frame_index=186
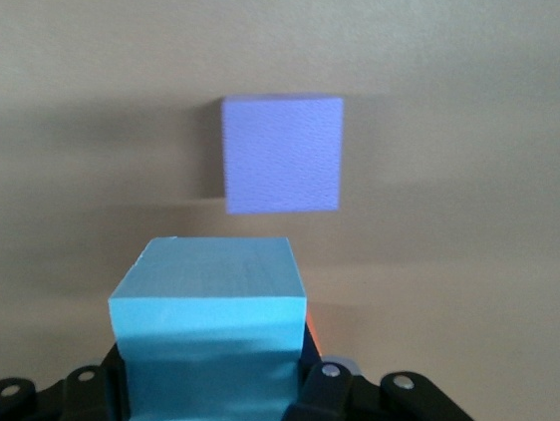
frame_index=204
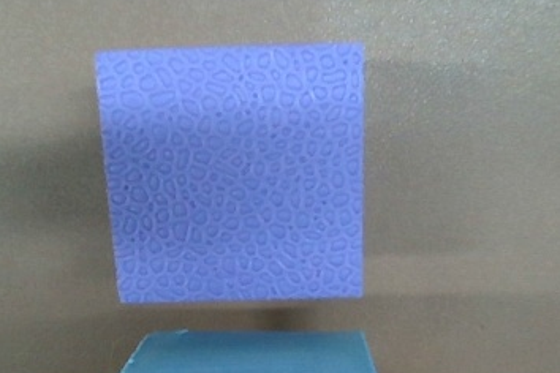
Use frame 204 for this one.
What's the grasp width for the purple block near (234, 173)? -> Close to 5.7 cm.
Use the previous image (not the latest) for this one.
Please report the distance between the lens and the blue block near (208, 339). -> 12.1 cm.
